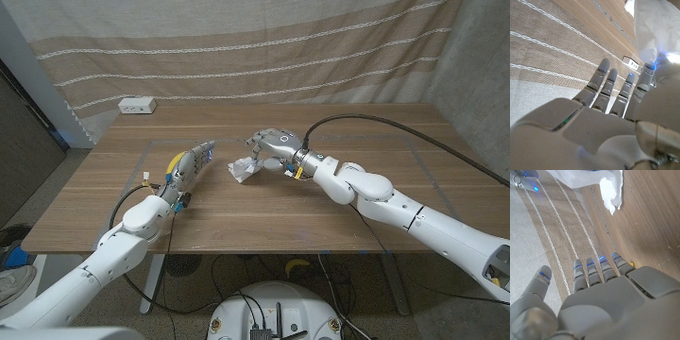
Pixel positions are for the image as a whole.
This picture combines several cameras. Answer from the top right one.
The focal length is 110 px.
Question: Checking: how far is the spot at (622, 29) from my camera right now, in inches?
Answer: Measured from the camera, the spot at (622, 29) is 13.7 in away.

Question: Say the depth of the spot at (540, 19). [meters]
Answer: The spot at (540, 19) appears at a camera distance of 0.473 m.

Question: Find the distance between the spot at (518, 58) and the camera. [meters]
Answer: The estimated depth of the spot at (518, 58) from the camera is 0.478 m.

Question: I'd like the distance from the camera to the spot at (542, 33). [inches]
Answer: The distance between the lens and the spot at (542, 33) is 19.2 in.

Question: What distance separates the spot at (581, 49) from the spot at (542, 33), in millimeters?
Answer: Going straight from the spot at (581, 49) to the spot at (542, 33) covers 166 mm.

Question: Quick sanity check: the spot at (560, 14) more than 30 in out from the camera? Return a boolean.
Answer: False

